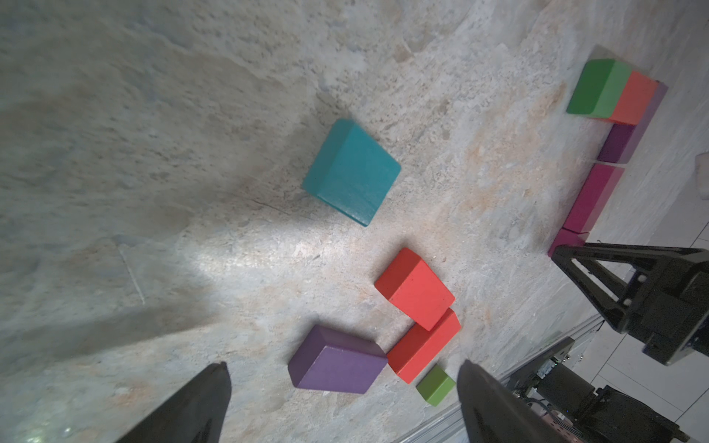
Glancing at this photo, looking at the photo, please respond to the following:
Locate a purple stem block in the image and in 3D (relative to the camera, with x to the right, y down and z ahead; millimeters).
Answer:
(622,142), at (238, -72, 213)

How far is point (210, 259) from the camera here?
0.096m

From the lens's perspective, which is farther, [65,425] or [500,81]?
[500,81]

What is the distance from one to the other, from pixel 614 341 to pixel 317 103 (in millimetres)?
880

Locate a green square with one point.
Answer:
(594, 88)

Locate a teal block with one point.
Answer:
(351, 173)

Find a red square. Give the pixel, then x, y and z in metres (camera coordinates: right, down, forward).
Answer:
(633, 99), at (0.209, -0.090, 0.179)

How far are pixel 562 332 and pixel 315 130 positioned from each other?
0.577 m

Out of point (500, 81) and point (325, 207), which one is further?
point (500, 81)

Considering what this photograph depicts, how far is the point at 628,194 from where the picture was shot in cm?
31.2

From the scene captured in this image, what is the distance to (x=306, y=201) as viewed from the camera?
0.347ft

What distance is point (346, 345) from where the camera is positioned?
0.459 feet

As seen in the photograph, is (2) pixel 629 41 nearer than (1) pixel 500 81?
No

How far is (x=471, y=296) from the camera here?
0.215m

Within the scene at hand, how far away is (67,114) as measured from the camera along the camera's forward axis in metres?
0.064

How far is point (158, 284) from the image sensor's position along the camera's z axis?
90 millimetres

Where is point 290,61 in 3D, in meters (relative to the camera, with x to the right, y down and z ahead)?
(-0.018, -0.054, 0.083)

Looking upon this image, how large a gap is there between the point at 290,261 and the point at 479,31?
5.18 inches

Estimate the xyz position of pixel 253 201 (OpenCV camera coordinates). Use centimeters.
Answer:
(-3.5, -1.1, 9.5)

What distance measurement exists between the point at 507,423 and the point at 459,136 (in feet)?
0.392

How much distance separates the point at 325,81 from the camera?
91 mm
